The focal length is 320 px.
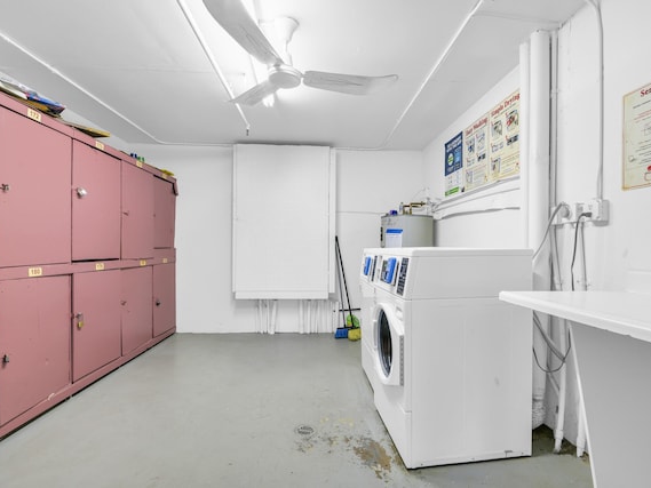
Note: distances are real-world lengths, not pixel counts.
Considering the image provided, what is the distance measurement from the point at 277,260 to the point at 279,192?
0.80 metres

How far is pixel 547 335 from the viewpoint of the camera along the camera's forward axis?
177 cm

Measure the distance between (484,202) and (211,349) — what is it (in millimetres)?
3021

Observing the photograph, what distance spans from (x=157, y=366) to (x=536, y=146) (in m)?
3.41

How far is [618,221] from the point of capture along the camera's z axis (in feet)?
4.75

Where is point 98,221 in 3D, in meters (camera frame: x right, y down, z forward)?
(-1.81, -0.18, 2.68)

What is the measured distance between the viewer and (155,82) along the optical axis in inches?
100

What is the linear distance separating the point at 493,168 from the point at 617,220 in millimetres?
1130

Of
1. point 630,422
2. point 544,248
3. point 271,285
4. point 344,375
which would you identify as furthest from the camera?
point 271,285

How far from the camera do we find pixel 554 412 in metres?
1.81

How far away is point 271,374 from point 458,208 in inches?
90.5

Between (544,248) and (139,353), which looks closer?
(544,248)

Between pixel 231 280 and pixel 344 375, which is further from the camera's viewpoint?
pixel 231 280

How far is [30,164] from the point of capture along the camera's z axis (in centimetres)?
202

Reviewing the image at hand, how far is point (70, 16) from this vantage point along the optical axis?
1824mm

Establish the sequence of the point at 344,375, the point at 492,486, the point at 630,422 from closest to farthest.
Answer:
the point at 630,422
the point at 492,486
the point at 344,375

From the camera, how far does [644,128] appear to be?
1.32 meters

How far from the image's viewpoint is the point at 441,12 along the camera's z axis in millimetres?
1694

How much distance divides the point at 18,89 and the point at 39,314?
1364 mm

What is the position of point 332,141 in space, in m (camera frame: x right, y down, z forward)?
(0.09, -1.22, 3.86)

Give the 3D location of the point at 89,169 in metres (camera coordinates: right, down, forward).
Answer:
(-1.80, -0.57, 2.56)

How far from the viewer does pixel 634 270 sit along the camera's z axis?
4.45 feet

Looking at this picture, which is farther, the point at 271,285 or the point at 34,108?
the point at 271,285
